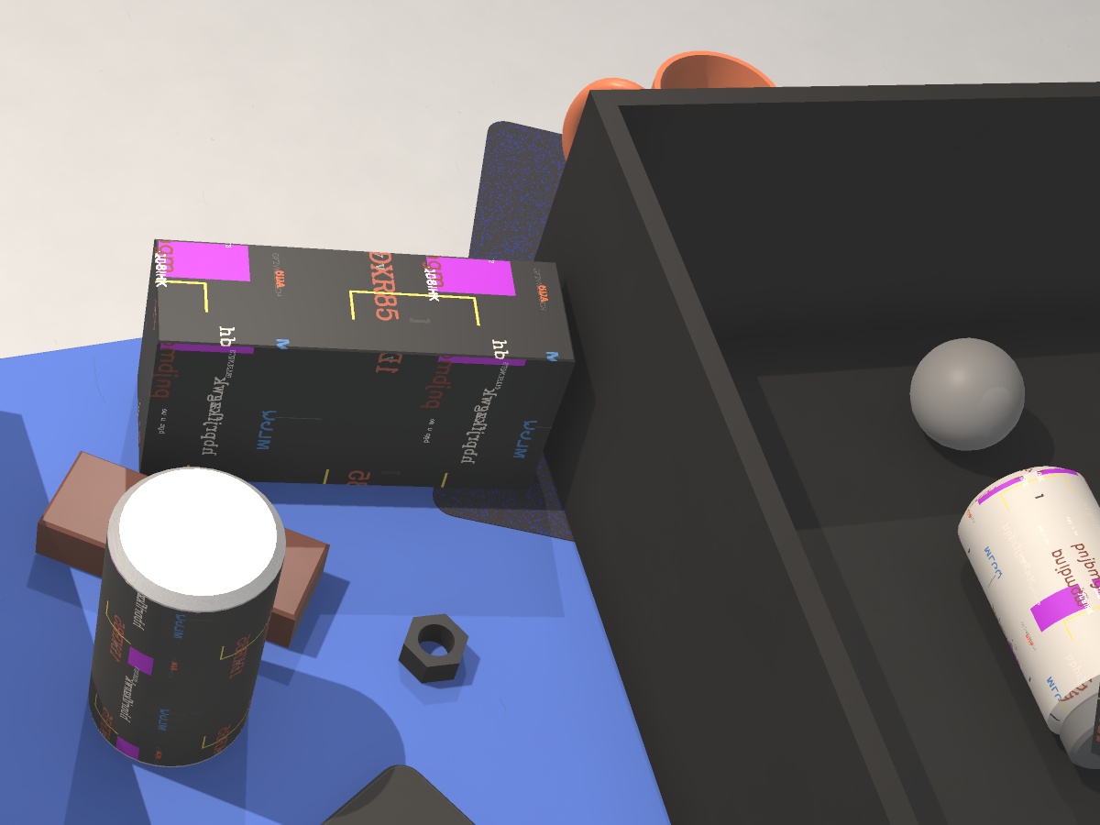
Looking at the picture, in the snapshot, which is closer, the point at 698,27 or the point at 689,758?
the point at 689,758

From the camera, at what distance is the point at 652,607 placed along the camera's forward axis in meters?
0.871

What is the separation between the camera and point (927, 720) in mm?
930

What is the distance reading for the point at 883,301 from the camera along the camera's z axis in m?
1.065

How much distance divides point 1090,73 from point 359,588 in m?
1.691

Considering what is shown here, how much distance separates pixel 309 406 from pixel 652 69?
1362mm

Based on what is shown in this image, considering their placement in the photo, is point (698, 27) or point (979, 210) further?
point (698, 27)

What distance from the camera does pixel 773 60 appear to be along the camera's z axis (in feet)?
7.372

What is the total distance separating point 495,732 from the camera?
877 millimetres

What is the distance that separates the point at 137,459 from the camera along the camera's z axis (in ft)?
3.034

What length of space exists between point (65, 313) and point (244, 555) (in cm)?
108.5

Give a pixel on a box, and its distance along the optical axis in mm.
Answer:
(350, 366), 876 mm

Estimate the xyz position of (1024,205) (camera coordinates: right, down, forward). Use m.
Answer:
(0.240, -0.105, 1.033)

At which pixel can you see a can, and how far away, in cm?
[183, 614], 74.3 cm

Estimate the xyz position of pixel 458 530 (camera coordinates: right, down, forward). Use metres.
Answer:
(-0.042, 0.054, 0.942)

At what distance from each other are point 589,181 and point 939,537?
25.8cm

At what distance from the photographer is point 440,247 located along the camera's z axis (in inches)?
76.54

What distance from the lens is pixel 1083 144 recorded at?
39.64 inches

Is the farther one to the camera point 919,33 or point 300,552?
point 919,33
